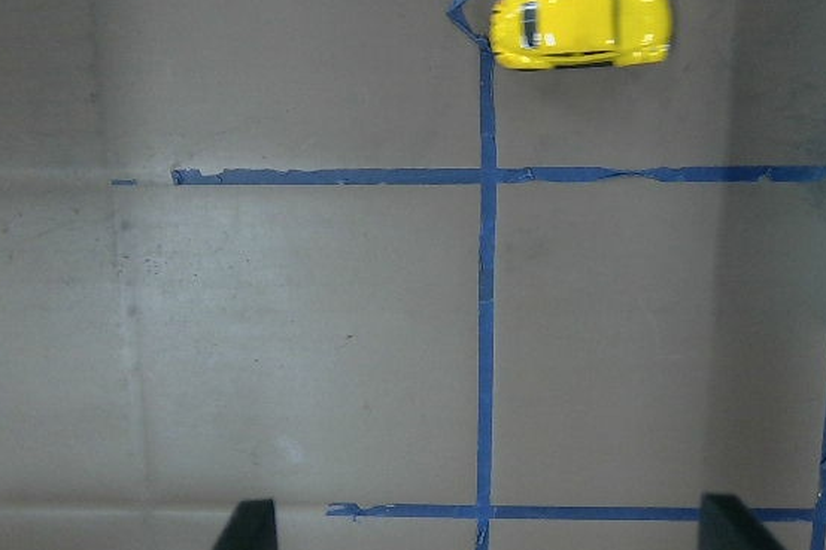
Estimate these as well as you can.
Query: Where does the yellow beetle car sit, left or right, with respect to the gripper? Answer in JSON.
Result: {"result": "right"}
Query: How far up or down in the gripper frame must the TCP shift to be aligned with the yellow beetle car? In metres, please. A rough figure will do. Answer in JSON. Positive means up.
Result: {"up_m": 0.18}
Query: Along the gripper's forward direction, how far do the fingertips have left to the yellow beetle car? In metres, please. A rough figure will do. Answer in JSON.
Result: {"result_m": 0.27}
